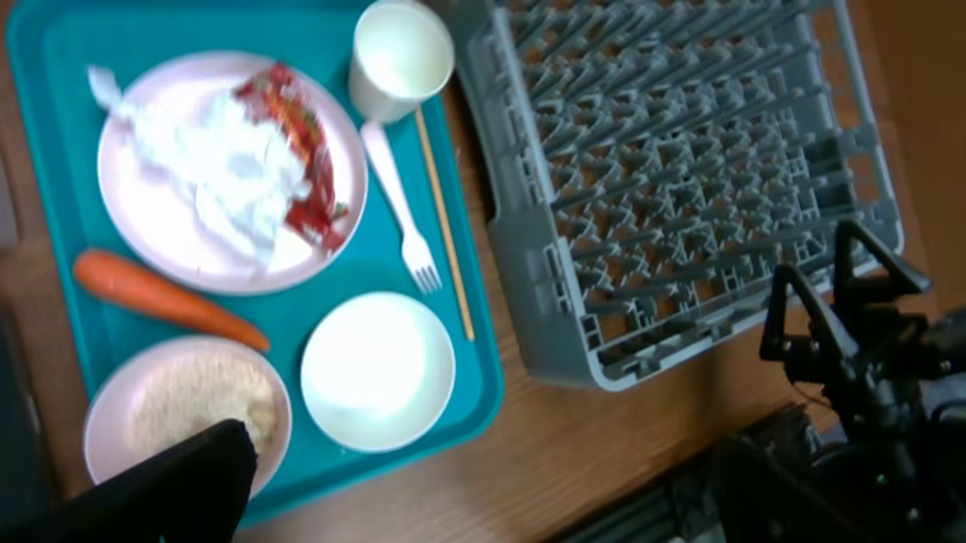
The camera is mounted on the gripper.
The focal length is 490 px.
Input: Give me the width of the white plate near (378, 359), please.
a) 37.8 cm
b) 25.7 cm
c) 17.5 cm
d) 11.9 cm
Output: d
Input: what depth is the teal tray near (123, 35) at
a) 18.7 cm
b) 36.5 cm
Output: b
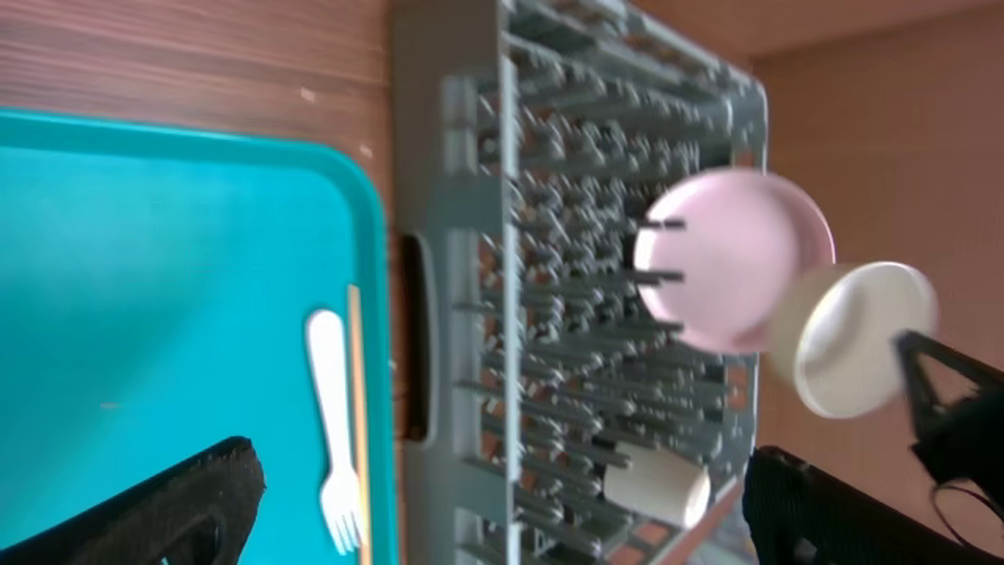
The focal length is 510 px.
Input: Give me the width of the white cup near (661, 488), please.
a) 4.4 cm
b) 6.6 cm
Output: b
Input: what depth is the white cup near (661, 488) at
a) 22.1 cm
b) 48.6 cm
Output: b
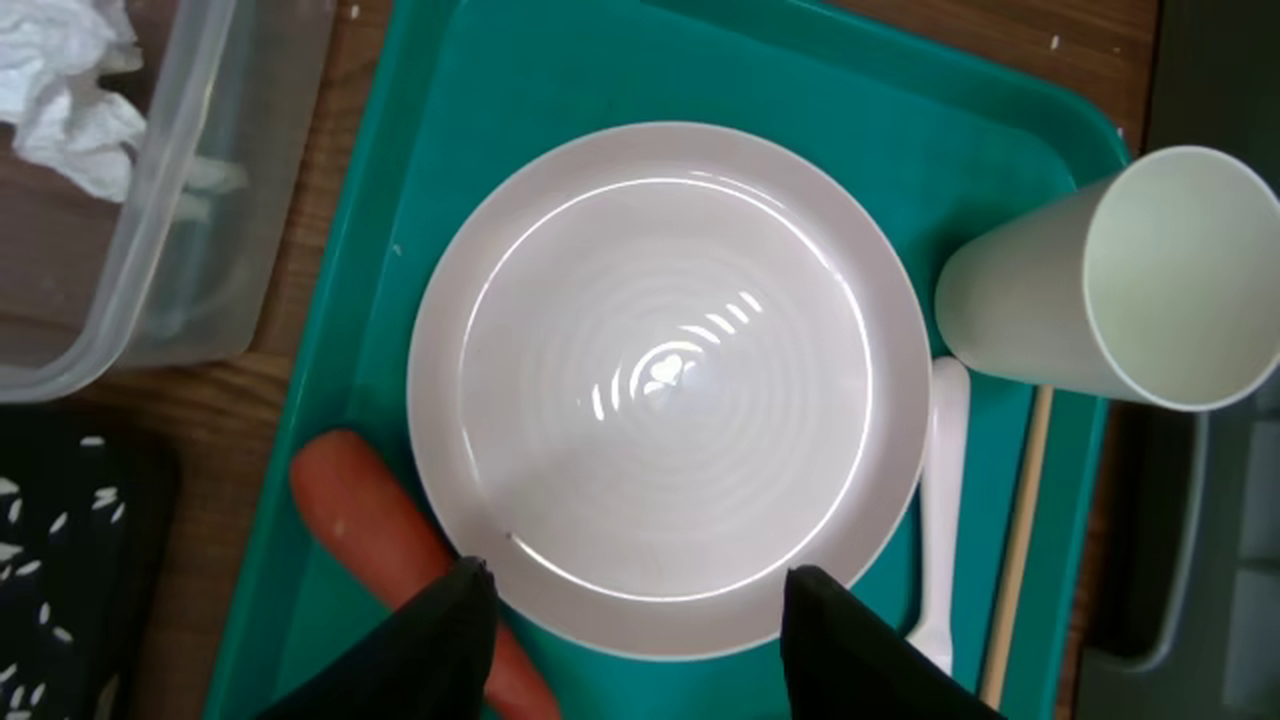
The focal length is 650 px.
Input: what depth is the white plate near (669, 357) at
a) 40.3 cm
b) 24.3 cm
Output: b
